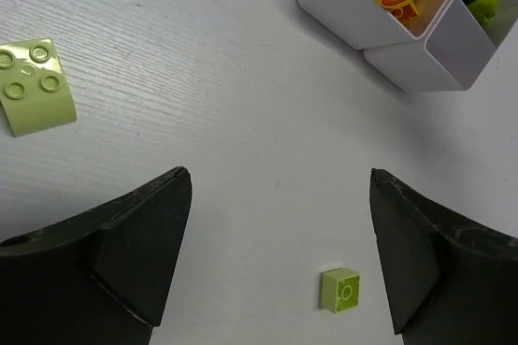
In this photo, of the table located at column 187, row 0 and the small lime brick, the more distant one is the small lime brick.
